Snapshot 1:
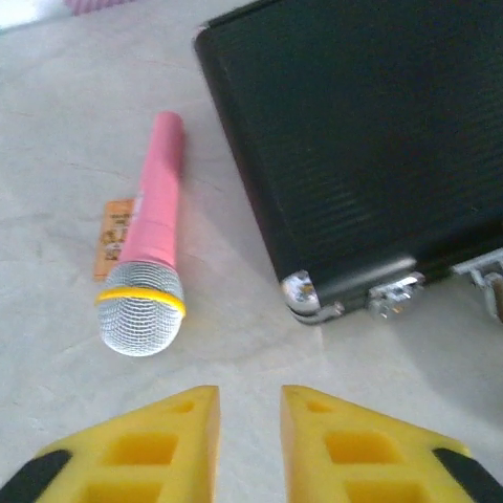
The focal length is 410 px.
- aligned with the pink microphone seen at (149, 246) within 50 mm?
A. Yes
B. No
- B. No
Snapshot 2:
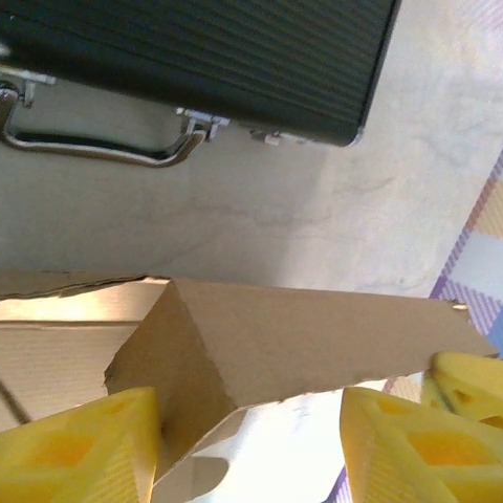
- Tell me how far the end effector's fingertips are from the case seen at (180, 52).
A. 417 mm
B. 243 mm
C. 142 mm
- C. 142 mm
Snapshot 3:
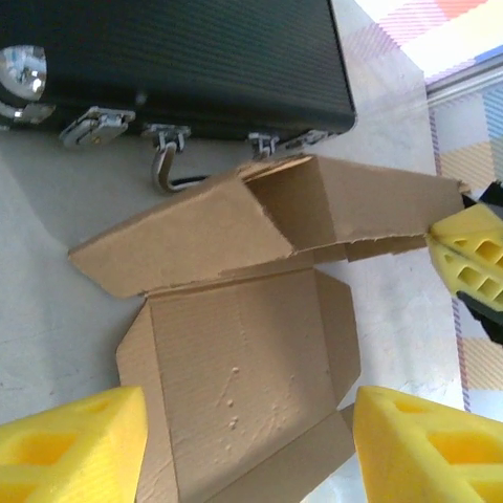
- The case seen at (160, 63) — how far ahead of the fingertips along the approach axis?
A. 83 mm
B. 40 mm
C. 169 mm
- C. 169 mm
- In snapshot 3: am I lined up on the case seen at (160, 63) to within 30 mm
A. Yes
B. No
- B. No
